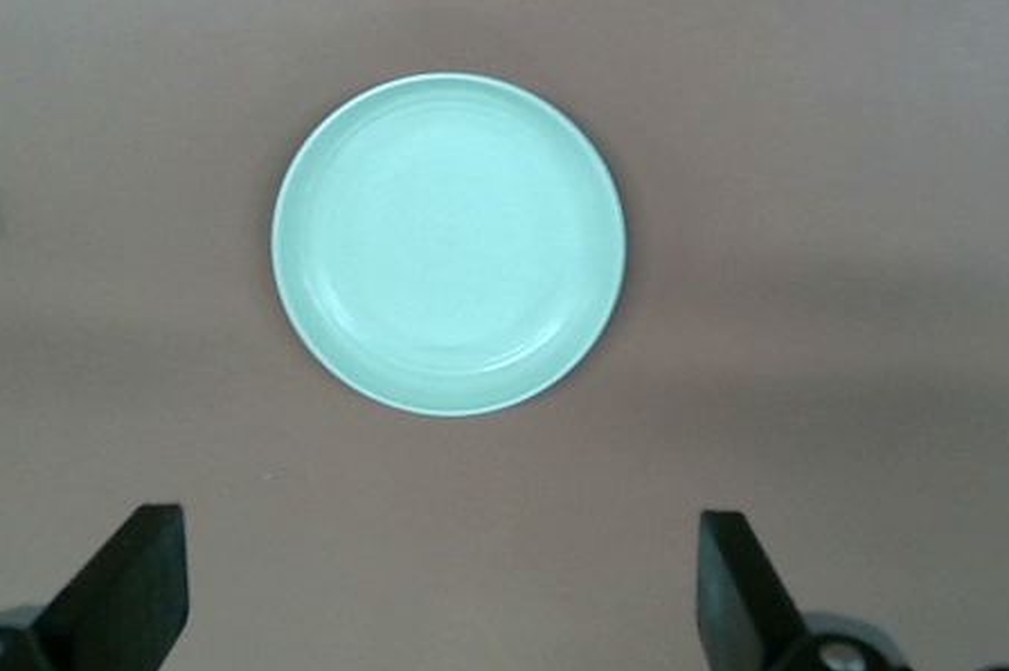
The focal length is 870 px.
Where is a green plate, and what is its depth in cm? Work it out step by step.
Position in the image: (449, 242)
Opposite edges: (273, 244), (624, 244)
Size in pixels = 624 - 273 = 351 px
Physical size ~ 19.9 cm
Distance = focal length * physical size / size in pixels = 870 * 19.9 / 351 = 49.3 cm
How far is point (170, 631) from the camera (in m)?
0.142
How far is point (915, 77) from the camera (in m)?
0.498
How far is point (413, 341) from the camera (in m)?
0.525
